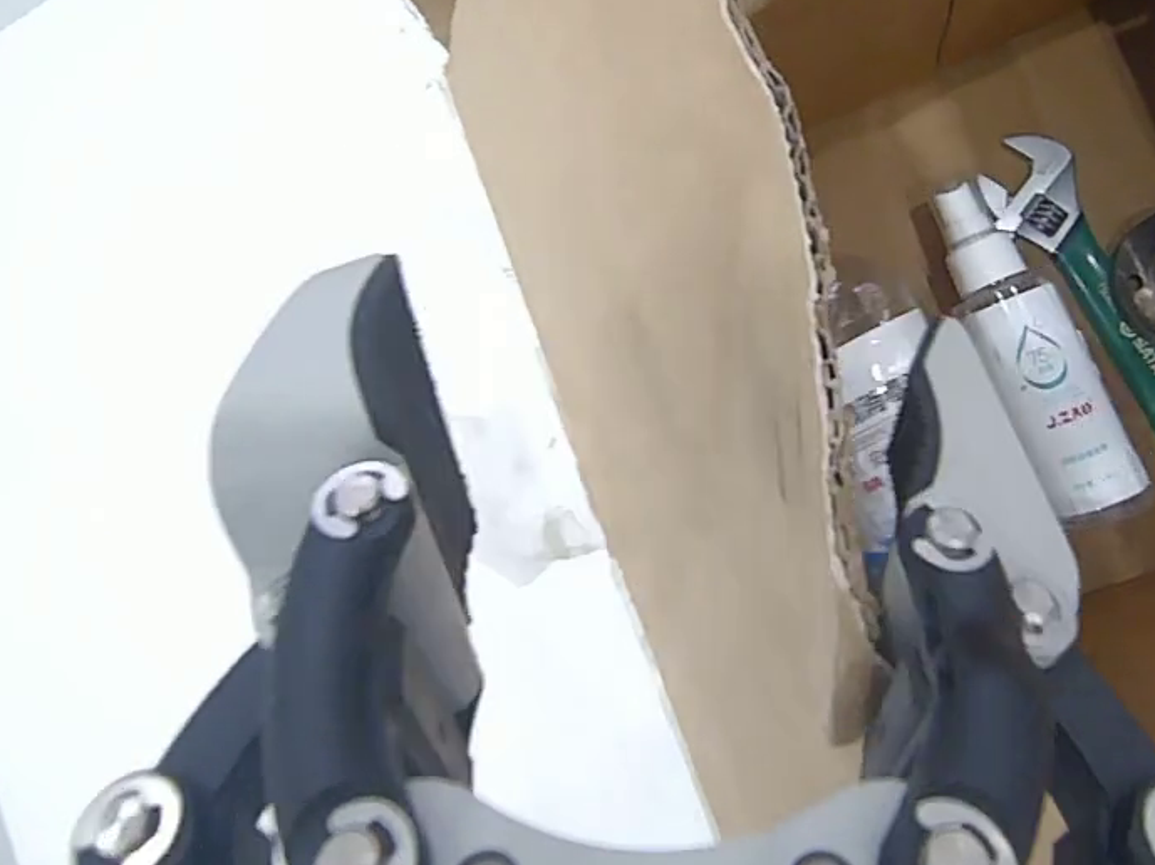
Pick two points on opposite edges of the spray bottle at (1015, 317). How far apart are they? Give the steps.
True size ≈ 13.4 cm
Opposite edges: (952, 188), (1112, 513)
Size in the image = sqrt((1112 - 952)^2 + (513 - 188)^2) = 362 px
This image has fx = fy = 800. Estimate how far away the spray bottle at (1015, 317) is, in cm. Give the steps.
Distance from the camera = focal length * true size / size in the image = 800 * 13.4 / 362 = 29.6 cm
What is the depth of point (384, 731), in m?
0.071
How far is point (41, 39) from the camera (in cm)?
46.2
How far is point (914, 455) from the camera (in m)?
0.114
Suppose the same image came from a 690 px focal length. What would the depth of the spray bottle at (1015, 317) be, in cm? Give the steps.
Distance from the camera = focal length * true size / size in the image = 690 * 13.4 / 362 = 25.5 cm
